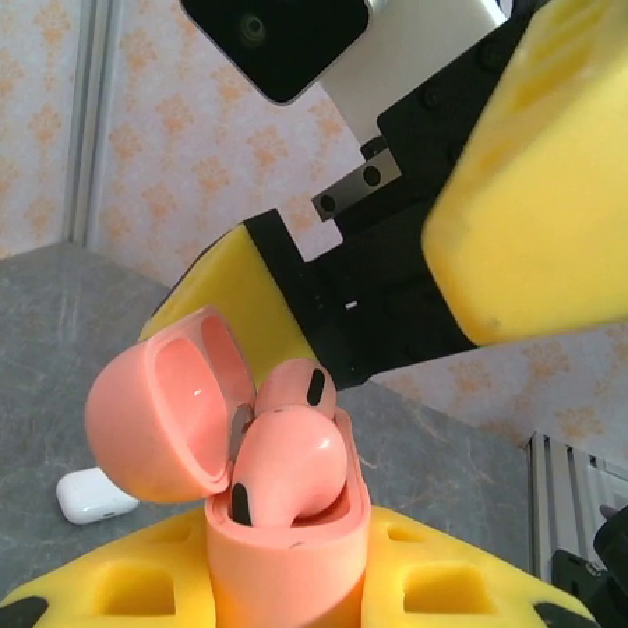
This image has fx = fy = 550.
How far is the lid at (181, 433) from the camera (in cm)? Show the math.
Real span ≈ 2.0 cm
Edge pixels: (137, 344), (213, 495)
Span in pixels = √((213 - 137)² + (495 - 344)²) = 169 px
Depth = focal length × real span / span in pixels = 550 × 2.0 / 169 = 6.5 cm
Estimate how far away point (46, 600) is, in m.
0.061
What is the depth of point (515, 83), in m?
0.077
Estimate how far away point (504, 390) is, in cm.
70.6
